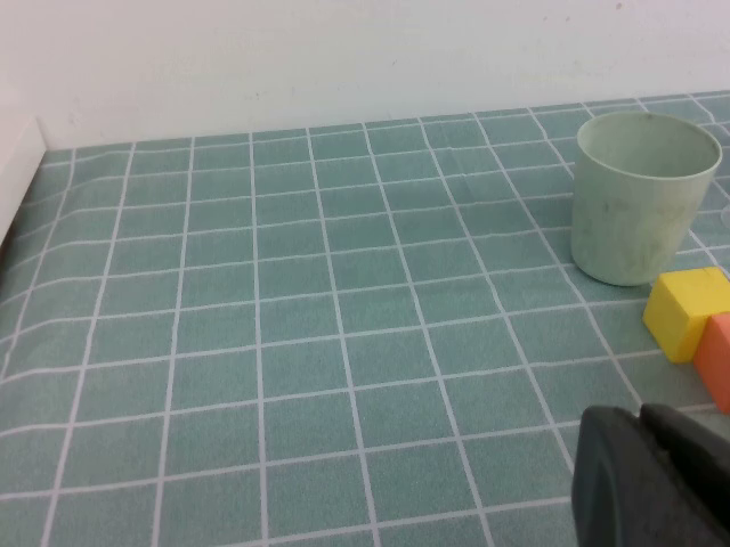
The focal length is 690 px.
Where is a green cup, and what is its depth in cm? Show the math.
Position in the image: (624, 227)
Edges: (641, 283), (651, 114)
Size in pixels = sqrt((651 - 641)^2 + (283 - 114)^2) = 169 px
Actual size ≈ 10.4 cm
Distance = focal length * actual size / size in pixels = 690 * 10.4 / 169 = 42.5 cm
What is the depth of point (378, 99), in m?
0.631
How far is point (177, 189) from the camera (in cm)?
55.6
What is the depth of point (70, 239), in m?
0.506
